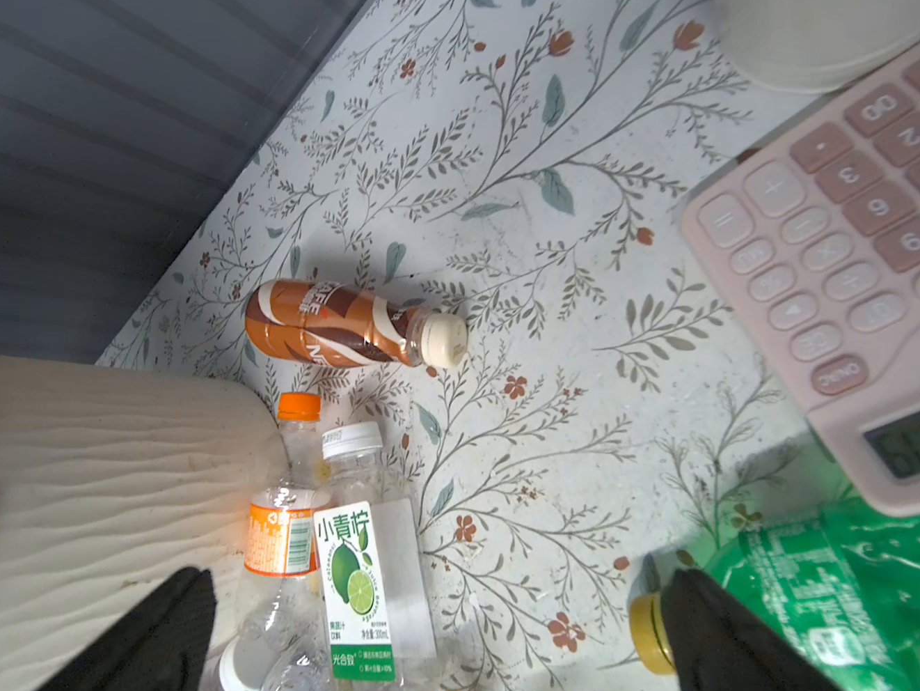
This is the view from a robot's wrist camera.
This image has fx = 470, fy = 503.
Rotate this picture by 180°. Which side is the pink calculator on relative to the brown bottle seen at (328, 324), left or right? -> left
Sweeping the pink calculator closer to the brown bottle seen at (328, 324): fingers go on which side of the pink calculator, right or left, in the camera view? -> right
